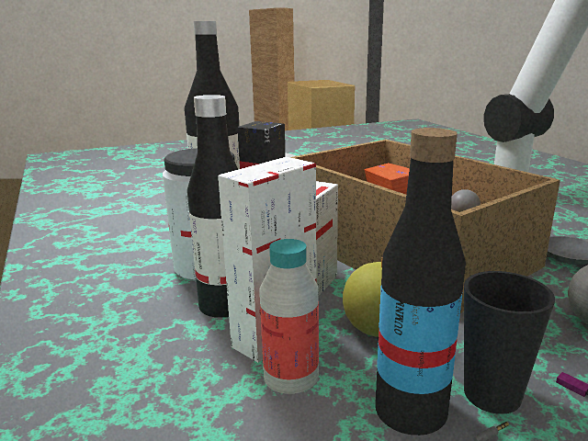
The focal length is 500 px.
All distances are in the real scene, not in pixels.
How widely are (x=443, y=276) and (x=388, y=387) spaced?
0.351 feet

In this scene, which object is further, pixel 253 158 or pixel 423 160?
pixel 253 158

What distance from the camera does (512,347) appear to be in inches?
14.56

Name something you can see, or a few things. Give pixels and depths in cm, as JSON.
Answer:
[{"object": "box", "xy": [251, 229], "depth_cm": 42.6}, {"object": "bottle", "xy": [289, 320], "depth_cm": 40.7}]

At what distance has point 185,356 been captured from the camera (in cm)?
49.0

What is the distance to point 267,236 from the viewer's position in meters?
0.443

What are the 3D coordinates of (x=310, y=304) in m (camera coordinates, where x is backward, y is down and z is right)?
(-0.411, 0.069, 0.014)

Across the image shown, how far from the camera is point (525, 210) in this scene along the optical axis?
1.861 feet

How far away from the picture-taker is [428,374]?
0.364 meters

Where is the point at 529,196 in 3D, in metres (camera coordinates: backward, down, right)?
(-0.564, -0.028, 0.273)

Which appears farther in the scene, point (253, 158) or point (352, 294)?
point (253, 158)

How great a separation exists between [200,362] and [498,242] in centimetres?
34.3

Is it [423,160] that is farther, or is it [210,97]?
[210,97]

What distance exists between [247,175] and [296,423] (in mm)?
208

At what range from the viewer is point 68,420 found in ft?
1.366

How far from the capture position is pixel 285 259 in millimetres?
399

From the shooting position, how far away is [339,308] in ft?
1.845

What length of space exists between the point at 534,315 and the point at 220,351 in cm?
29.0
